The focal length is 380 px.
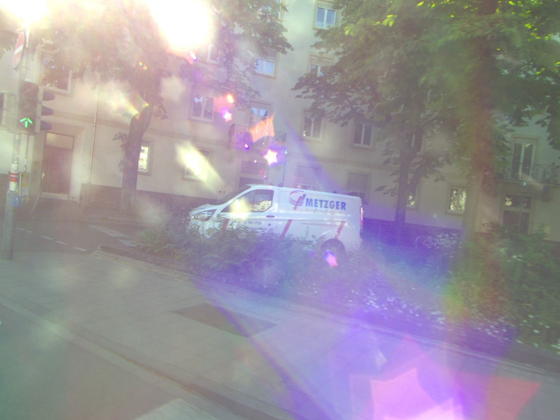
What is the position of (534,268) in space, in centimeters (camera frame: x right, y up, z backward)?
(376, -84, -560)

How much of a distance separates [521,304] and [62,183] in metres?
19.5

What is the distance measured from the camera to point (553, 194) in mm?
20509

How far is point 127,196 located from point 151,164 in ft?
13.3

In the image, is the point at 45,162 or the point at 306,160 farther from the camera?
the point at 306,160

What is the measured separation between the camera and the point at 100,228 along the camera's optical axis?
12802mm

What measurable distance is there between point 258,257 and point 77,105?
15.7 m

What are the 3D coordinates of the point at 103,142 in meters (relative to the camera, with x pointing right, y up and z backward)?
(-8.52, 3.12, -18.54)

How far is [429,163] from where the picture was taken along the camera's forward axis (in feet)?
58.9

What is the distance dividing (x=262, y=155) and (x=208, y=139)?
304 centimetres

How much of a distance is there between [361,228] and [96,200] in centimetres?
1370

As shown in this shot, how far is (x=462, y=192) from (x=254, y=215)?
56.5 ft

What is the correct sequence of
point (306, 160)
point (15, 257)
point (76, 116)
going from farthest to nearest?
point (306, 160), point (76, 116), point (15, 257)

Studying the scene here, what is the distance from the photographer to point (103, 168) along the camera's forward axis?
18625 mm

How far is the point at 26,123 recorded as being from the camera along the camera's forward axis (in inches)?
260

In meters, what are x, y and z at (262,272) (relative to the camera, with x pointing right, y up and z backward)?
(-0.31, -1.02, -6.41)

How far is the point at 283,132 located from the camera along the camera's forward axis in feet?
70.4

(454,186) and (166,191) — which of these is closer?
(166,191)

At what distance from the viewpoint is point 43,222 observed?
1288cm

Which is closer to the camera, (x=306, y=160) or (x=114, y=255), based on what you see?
(x=114, y=255)

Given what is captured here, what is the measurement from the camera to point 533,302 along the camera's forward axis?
5277 mm

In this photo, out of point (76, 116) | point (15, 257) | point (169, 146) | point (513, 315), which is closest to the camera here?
point (513, 315)

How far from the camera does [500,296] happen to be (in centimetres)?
528
